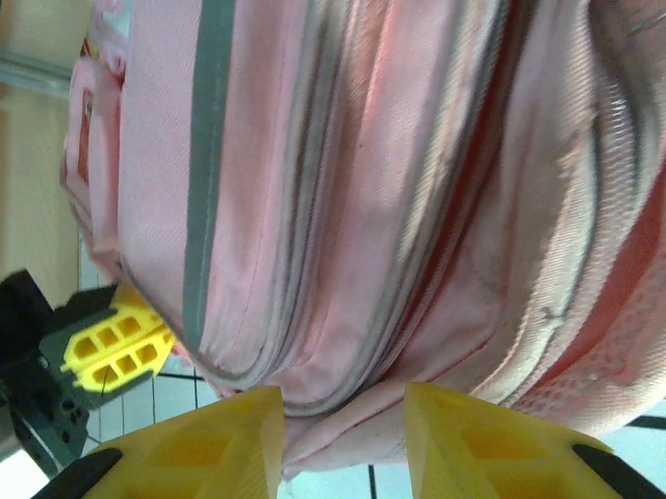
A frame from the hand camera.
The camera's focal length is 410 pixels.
What's the depth to the point at (295, 246)?
1. 0.044 meters
2. 0.074 meters
3. 0.125 meters
3.
whether the point at (182, 430) is farther from the viewer than the point at (582, 386)
1. No
2. Yes
1.
Estimate the camera's range to the point at (326, 475).
1. 0.651 meters
2. 0.390 meters
3. 1.085 meters
4. 0.234 meters
4.
If I drew a straight line from the point at (326, 475) to the point at (37, 452), how long would it be?
1. 0.158 meters
2. 0.247 meters
1.
Next: the point at (404, 295) or the point at (435, 96), which is closer to the camera?
1. the point at (435, 96)
2. the point at (404, 295)
1.
distance from camera to the point at (37, 452)?
1. 0.871 meters
2. 0.221 meters
3. 1.730 meters
4. 0.439 meters
2.
Measure the straight-line distance from the point at (582, 386) to the point at (435, 96).
1. 0.171 meters
2. 0.081 meters
2.
